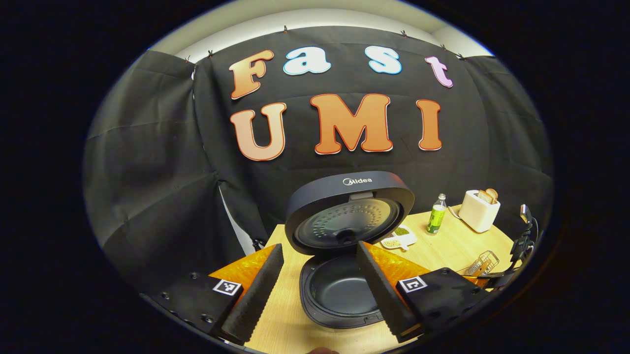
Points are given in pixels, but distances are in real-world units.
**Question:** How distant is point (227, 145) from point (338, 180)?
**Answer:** 0.848 m

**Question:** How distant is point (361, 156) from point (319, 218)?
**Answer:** 0.511 m

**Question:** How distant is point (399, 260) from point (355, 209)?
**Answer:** 0.161 m

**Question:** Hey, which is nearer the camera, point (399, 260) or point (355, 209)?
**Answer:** point (399, 260)

